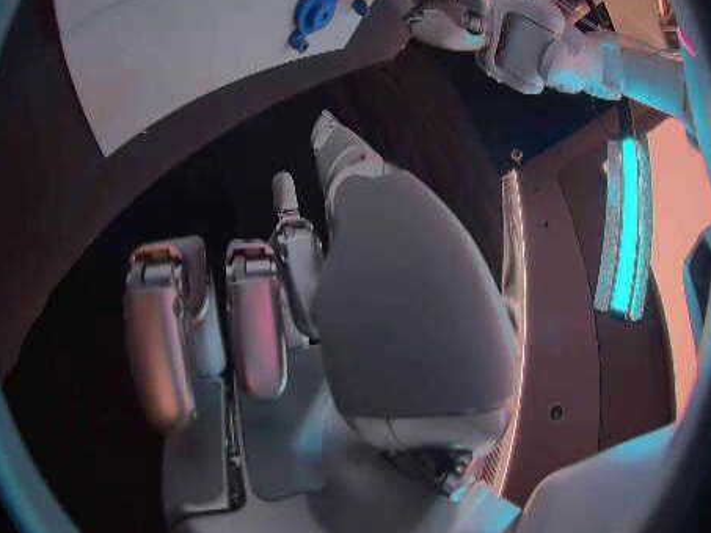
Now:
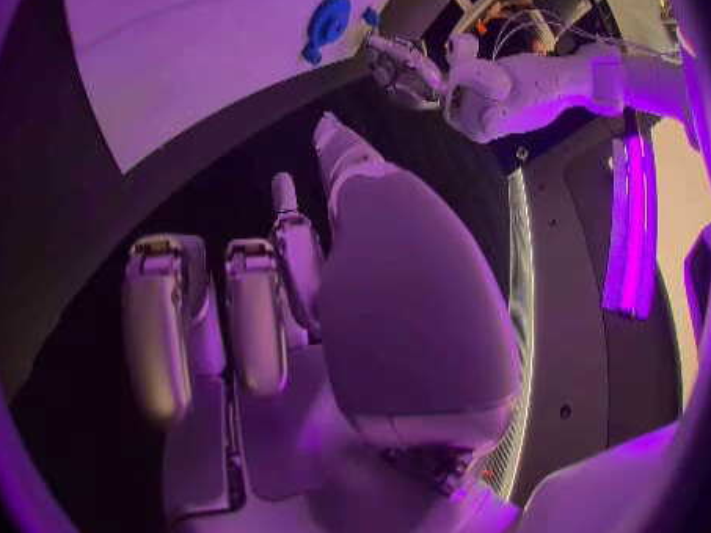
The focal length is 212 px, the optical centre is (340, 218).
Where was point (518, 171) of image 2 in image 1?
[513, 172]
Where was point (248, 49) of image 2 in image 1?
[233, 33]
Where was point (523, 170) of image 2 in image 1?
[517, 171]
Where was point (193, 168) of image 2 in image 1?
[179, 153]
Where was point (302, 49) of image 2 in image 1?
[288, 36]
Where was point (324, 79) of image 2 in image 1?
[312, 69]
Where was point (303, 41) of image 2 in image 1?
[289, 28]
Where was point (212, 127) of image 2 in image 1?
[198, 112]
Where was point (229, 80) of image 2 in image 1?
[214, 64]
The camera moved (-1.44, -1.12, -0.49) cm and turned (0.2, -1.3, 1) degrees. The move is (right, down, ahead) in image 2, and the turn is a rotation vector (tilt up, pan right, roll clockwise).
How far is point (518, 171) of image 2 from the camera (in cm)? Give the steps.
Same point in image 1: (513, 172)
Lens distortion: too large to triangulate
Estimated depth ~ 201.6 cm
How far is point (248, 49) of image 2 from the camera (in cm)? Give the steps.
Same point in image 1: (233, 33)
Lens distortion: too large to triangulate
Estimated depth ~ 16.4 cm
